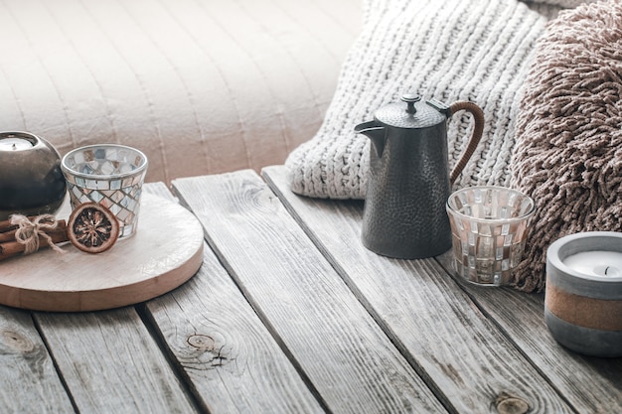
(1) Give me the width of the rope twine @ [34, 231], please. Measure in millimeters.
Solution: Around 44 millimeters
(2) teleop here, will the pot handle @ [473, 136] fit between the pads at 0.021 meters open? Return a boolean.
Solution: False
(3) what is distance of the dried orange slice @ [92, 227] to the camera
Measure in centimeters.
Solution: Around 165.5 centimeters
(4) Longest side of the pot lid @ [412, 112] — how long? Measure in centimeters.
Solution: Around 8.3 centimeters
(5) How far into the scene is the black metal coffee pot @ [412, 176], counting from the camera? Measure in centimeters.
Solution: Around 165.0 centimeters
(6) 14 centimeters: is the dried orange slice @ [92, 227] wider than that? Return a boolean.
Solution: False
